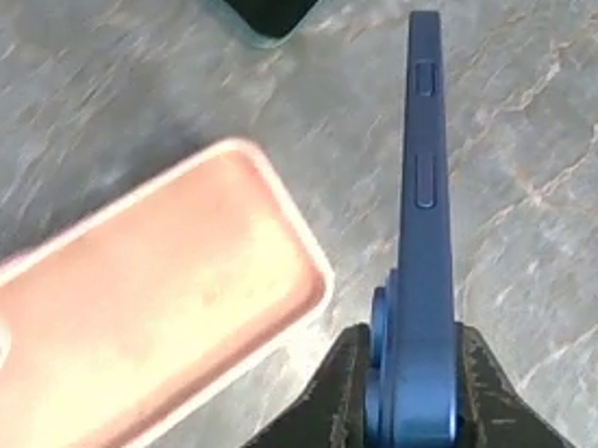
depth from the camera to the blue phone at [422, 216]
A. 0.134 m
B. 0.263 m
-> A
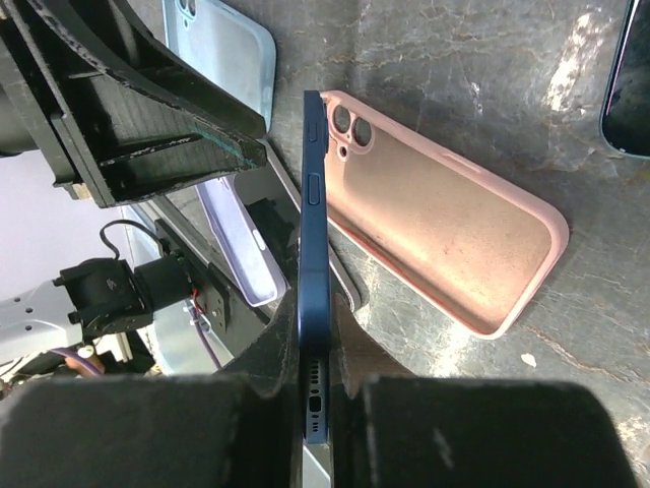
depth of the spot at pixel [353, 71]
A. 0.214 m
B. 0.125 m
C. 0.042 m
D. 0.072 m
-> A
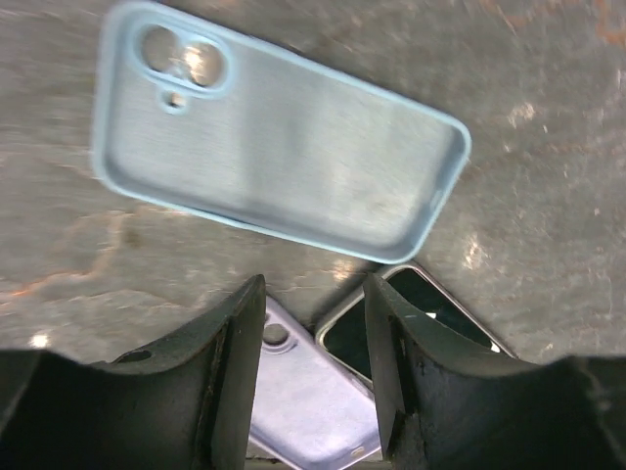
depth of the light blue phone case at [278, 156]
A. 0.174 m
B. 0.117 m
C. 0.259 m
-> A
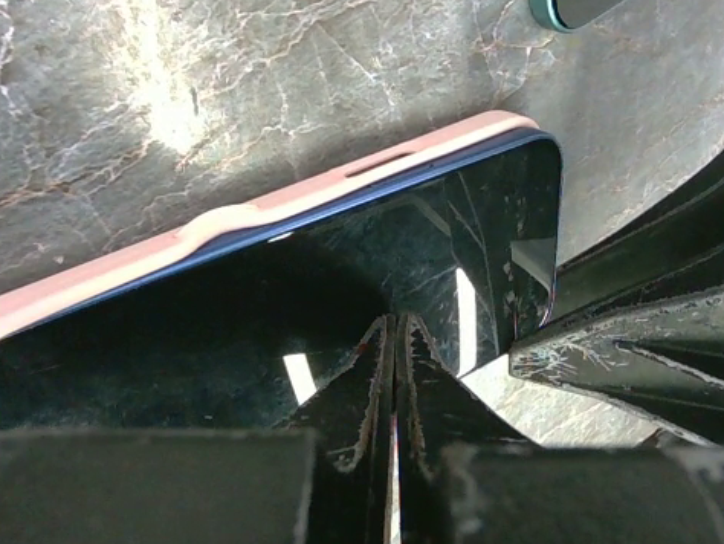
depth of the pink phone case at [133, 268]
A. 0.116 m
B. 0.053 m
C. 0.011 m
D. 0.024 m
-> A
